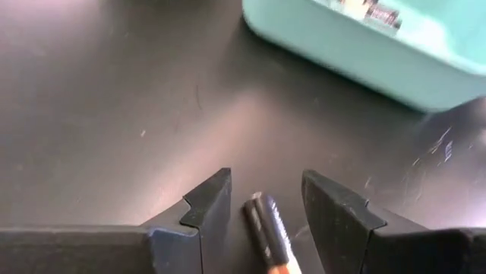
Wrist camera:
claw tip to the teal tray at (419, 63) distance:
14.8cm
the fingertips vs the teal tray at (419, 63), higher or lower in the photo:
lower
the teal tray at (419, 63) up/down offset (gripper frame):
4.7cm up
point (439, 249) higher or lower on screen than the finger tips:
lower
